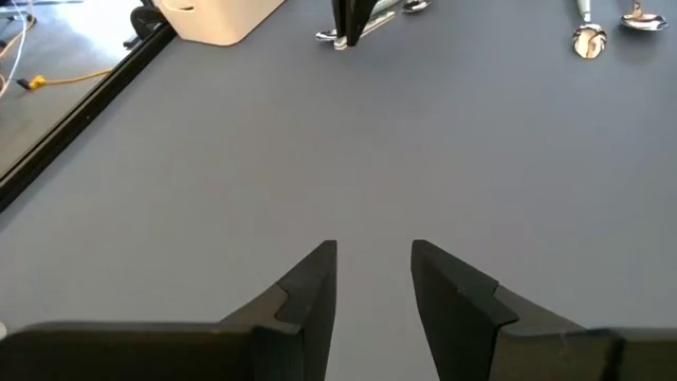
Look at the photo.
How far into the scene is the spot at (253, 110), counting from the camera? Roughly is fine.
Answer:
377 mm
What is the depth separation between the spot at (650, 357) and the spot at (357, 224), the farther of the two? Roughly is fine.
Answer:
231 mm
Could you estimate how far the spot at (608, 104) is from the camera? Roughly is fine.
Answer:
294 mm
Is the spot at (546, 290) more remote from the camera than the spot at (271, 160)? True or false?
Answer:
False
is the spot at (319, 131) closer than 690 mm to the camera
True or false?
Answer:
True
